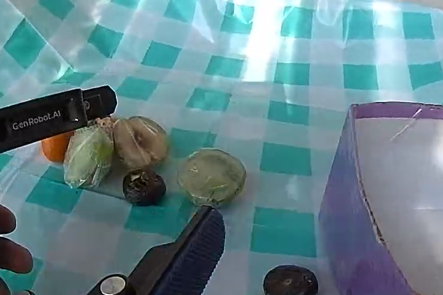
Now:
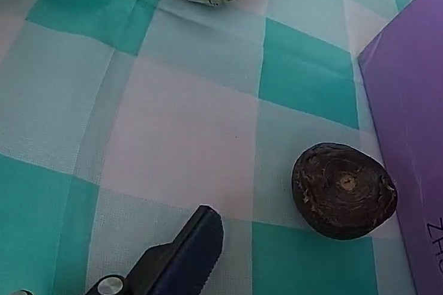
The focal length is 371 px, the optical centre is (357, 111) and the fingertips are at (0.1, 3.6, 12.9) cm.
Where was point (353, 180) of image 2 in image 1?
[290, 280]
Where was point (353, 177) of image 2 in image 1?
[290, 279]
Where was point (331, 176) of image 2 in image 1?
[279, 280]
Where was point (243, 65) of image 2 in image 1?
[241, 235]
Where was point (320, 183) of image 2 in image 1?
[273, 283]
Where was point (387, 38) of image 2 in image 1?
[327, 195]
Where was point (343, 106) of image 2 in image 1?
[306, 246]
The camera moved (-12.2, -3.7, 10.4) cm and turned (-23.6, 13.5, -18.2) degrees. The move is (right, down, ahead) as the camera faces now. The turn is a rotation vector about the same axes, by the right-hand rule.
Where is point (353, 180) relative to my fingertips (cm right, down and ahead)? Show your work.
Same point in image 1: (290, 280)
Lens distortion: too large to triangulate
Depth ≈ 13.9 cm
Right of the camera = (x − centre x) × depth / focal length = (353 − 357) × 13.9 / 371 = -0.1 cm
Down from the camera = (y − centre y) × depth / focal length = (180 − 111) × 13.9 / 371 = 2.6 cm
From the fingertips = (right, down, depth) − fingertips = (-0.1, 2.6, 13.9) − (0.1, 3.6, 12.9) = (-0.2, -1.0, 1.0) cm
Between the fingers? maybe
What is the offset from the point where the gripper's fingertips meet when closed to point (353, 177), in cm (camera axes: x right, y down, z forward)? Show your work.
Same point in image 1: (290, 279)
Lens distortion: too large to triangulate
Depth ≈ 14.0 cm
Right of the camera = (x − centre x) × depth / focal length = (353 − 357) × 14.0 / 371 = -0.2 cm
Down from the camera = (y − centre y) × depth / focal length = (177 − 111) × 14.0 / 371 = 2.5 cm
From the fingertips = (right, down, depth) − fingertips = (-0.2, 2.5, 14.0) − (0.1, 3.6, 12.9) = (-0.3, -1.1, 1.1) cm
Between the fingers? maybe
